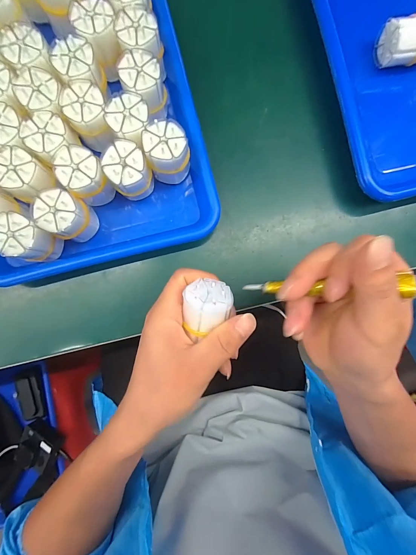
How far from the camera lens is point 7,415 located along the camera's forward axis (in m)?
0.591

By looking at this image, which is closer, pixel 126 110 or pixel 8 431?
pixel 126 110

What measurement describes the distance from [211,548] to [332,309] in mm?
240

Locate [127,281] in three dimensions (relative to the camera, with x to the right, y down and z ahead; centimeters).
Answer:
(-8.7, 0.4, 29.7)

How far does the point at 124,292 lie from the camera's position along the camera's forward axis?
297mm

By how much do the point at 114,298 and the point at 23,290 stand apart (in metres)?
0.097

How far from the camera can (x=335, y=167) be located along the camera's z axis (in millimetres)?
309

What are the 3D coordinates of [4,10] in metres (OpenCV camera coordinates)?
(-0.181, -0.237, 0.245)

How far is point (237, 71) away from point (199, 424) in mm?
447

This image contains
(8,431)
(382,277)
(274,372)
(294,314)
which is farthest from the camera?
(8,431)

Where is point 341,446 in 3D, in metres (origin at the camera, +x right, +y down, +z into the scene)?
(0.157, 0.199, 0.325)

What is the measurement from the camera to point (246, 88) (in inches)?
12.28

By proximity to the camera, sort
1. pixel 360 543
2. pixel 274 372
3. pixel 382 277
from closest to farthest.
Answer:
pixel 382 277, pixel 360 543, pixel 274 372

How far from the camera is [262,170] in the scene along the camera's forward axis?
30.4 centimetres

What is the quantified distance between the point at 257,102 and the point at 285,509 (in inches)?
17.51

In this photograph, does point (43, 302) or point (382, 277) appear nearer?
point (382, 277)

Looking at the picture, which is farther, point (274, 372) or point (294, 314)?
point (274, 372)

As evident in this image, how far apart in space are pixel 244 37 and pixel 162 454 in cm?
53.8

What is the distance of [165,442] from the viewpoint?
393mm

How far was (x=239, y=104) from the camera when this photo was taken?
310 millimetres

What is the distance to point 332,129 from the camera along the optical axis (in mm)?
308

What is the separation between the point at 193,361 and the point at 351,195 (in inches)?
9.99

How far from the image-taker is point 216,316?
21.1 cm
